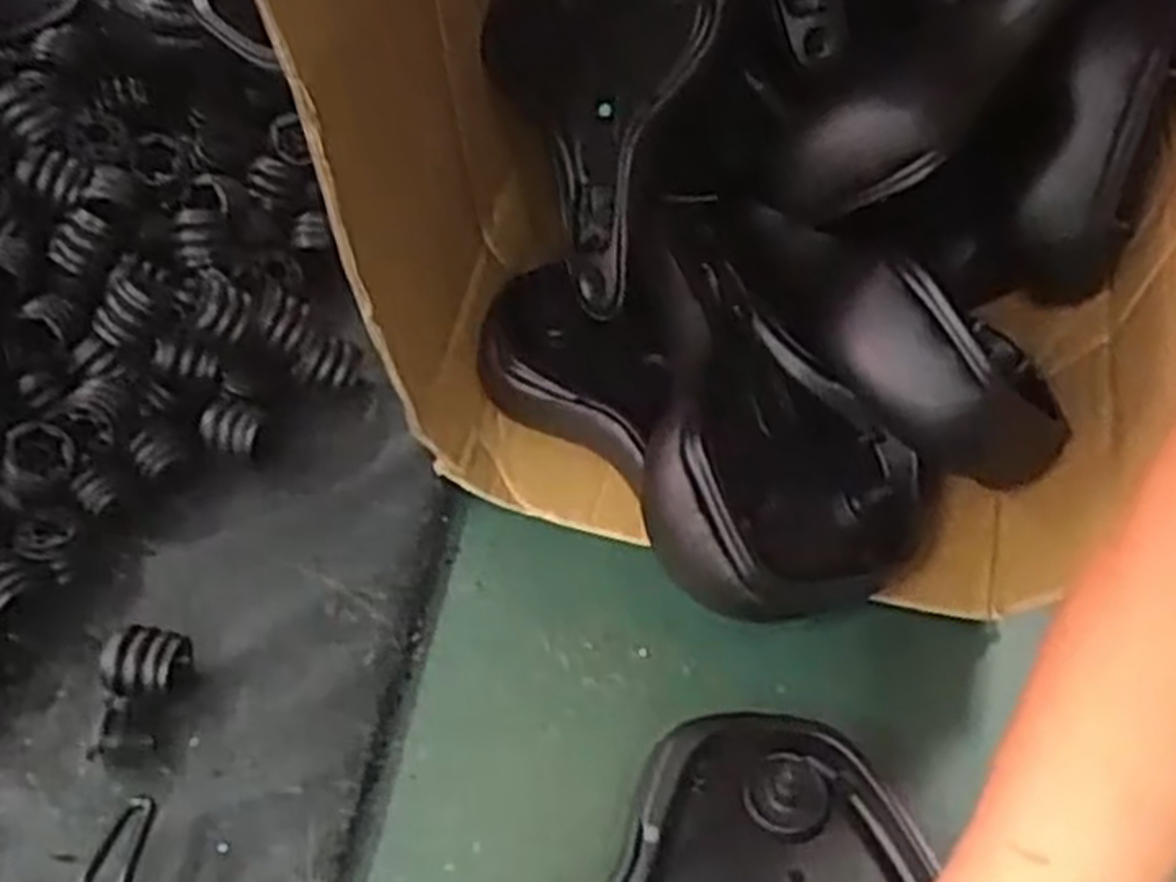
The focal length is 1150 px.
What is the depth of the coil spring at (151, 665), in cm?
61.1
